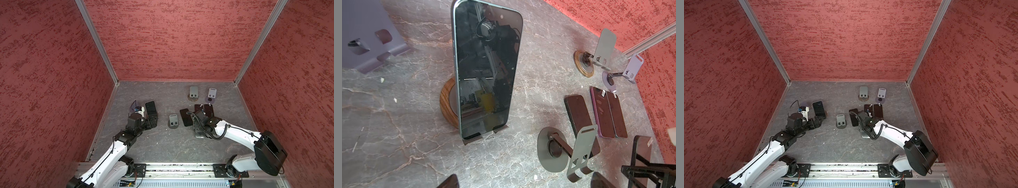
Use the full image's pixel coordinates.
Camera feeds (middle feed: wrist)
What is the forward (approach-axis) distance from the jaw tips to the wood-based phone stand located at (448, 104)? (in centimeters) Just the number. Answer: 11.3
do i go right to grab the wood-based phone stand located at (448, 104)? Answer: no
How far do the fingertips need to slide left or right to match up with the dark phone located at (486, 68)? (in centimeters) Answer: left: 4.0
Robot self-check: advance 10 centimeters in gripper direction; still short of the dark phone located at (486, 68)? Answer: no
